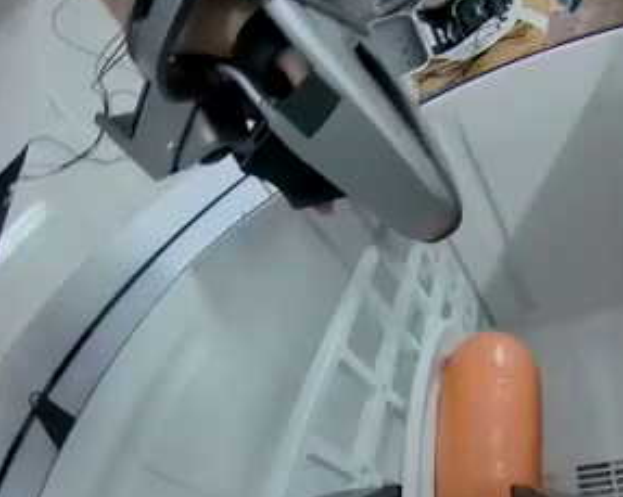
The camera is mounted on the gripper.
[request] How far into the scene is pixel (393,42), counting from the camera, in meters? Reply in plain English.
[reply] The depth is 1.400 meters.
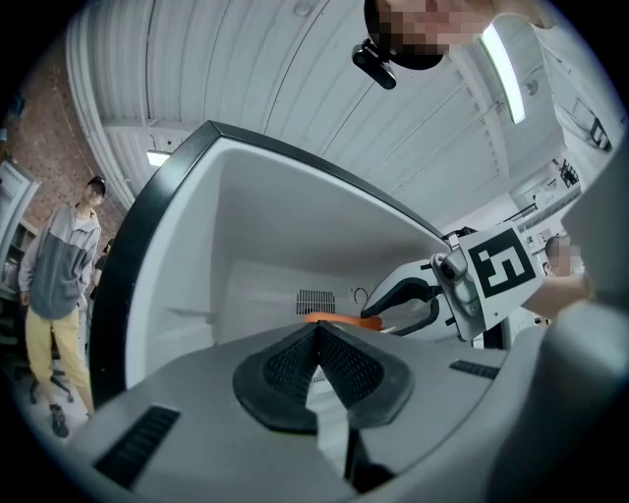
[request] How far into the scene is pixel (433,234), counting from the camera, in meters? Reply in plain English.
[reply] The depth is 0.207 meters.
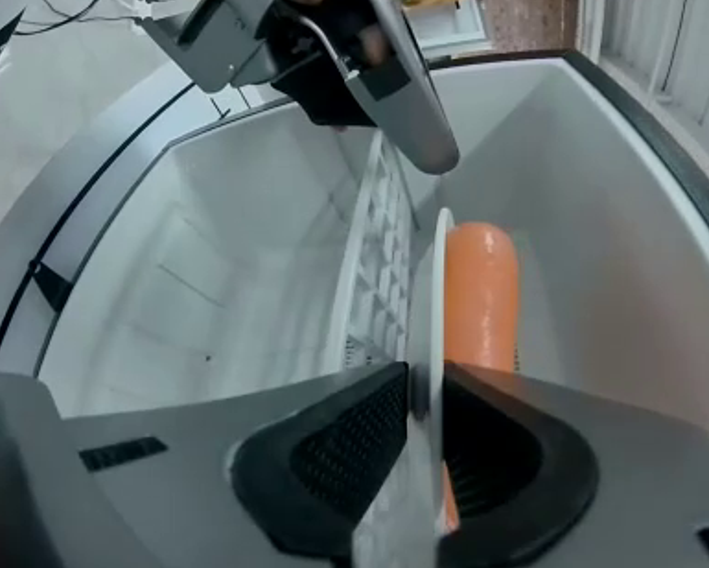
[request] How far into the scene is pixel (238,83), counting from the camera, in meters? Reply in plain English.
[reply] The depth is 0.126 meters.
